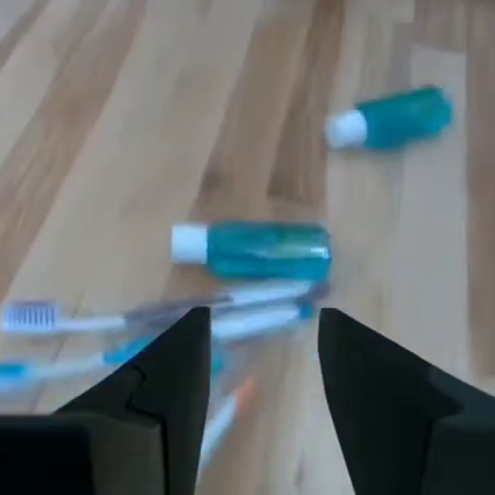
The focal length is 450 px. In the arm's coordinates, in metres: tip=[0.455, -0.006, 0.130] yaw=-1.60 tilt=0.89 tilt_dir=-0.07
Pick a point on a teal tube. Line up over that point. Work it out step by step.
Teal tube: pixel (256, 248)
Spot straight below the gripper: (231, 421)
Gap right in the picture ≈ 0.014 m
Gap up in the picture ≈ 0.090 m
Picture right, in the arm's axes = (cos(yaw), sin(yaw)) = (cos(-1.60), sin(-1.60)) = (-0.029, -1.000)
Picture up, in the arm's axes = (-sin(yaw), cos(yaw)) = (1.000, -0.029)
Move = gap right × picture right + gap up × picture up = 0.014 × (-0.029, -1.000) + 0.090 × (1.000, -0.029) = (0.090, -0.017) m
Target = tip + move = (0.455, -0.006) + (0.090, -0.017) = (0.545, -0.023) m
Distance to move = √(0.090² + (-0.017)²) = 0.092 m
Lined up before the move (within 0.02 m)? 0.092 ≥ 0.02, so no
